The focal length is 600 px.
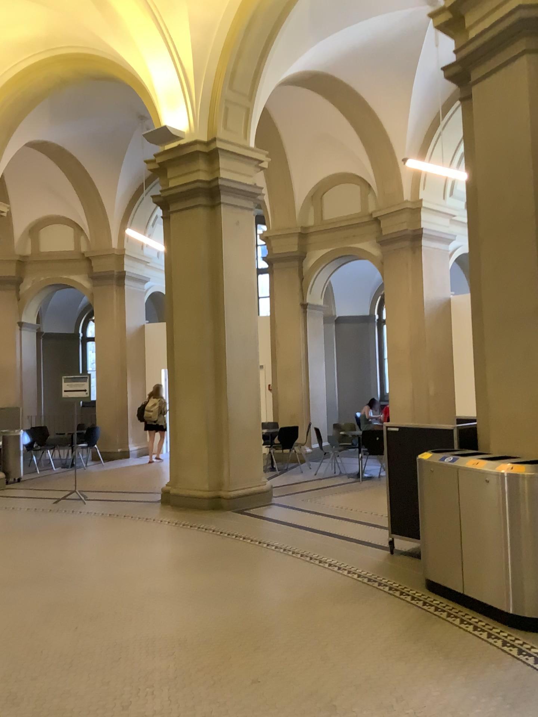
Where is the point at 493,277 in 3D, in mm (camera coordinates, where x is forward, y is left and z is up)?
(4641, -1749, 570)

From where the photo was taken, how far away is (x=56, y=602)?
4.29 meters

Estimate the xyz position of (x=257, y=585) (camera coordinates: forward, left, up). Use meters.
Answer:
(4.57, 0.08, -1.79)

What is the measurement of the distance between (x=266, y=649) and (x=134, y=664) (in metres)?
0.75

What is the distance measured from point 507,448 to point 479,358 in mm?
737

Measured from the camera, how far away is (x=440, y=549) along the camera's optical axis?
4.21 m

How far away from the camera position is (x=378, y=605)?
409 centimetres

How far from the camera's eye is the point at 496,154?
15.0 ft

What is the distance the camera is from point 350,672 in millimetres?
3195

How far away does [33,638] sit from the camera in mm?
3711

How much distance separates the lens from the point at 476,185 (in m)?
4.71

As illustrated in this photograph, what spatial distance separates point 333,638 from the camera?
142 inches

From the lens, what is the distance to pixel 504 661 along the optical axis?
10.7 ft

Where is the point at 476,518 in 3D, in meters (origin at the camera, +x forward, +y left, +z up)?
(3.90, -1.36, -1.09)
